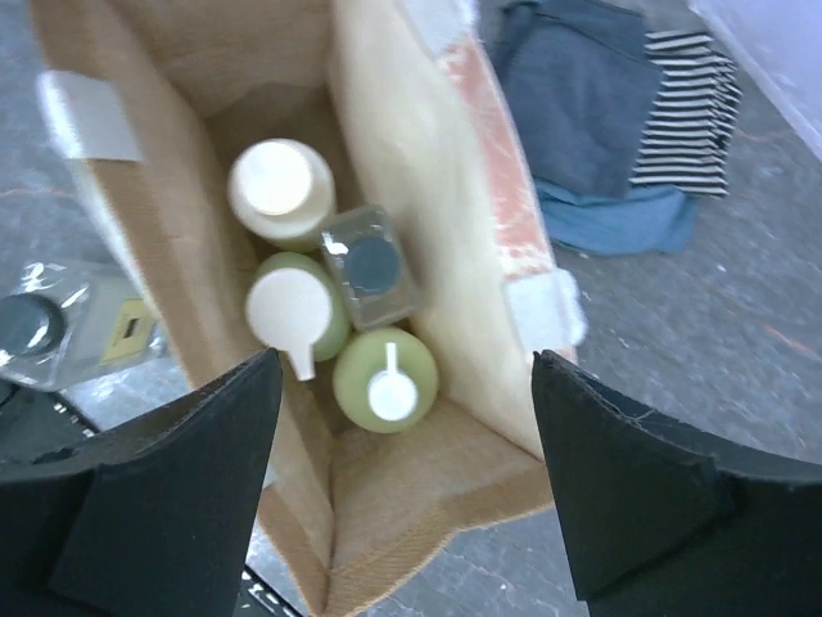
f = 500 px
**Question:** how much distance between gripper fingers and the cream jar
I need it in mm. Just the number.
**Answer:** 204

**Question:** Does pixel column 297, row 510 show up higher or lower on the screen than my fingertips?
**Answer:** Lower

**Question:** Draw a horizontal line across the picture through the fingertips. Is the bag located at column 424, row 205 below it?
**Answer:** Nope

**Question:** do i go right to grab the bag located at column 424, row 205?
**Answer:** Yep

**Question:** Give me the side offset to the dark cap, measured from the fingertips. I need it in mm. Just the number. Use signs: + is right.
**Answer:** -21

